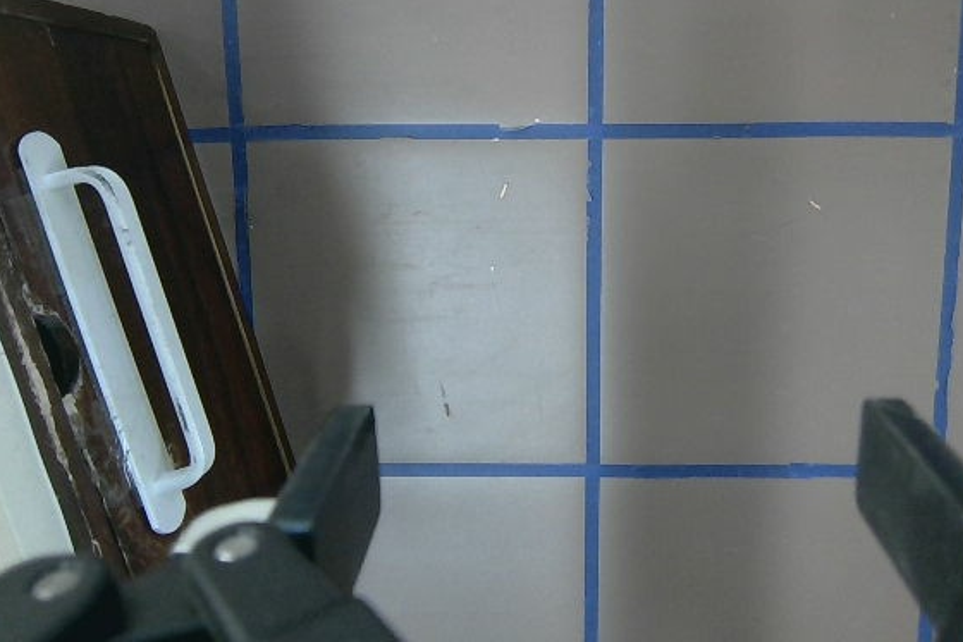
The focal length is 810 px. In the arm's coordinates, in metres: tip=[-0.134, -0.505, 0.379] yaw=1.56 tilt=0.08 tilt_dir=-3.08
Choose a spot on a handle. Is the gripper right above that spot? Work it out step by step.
Handle: pixel (160, 482)
Where the gripper would land: (593, 214)
Gap right in the picture ≈ -0.213 m
Gap up in the picture ≈ -0.111 m
Picture right, in the arm's axes = (cos(yaw), sin(yaw)) = (cos(1.56), sin(1.56)) = (0.011, 1.000)
Picture up, in the arm's axes = (-sin(yaw), cos(yaw)) = (-1.000, 0.011)
Move = gap right * picture right + gap up * picture up = -0.213 * (0.011, 1.000) + (-0.111) * (-1.000, 0.011) = (0.109, -0.214) m
Target = tip + move = (-0.134, -0.505) + (0.109, -0.214) = (-0.025, -0.719) m
Length of the move = sqrt(0.109^2 + (-0.214)^2) = 0.240 m
Lined up (within 0.02 m)? 0.240 >= 0.02, so no
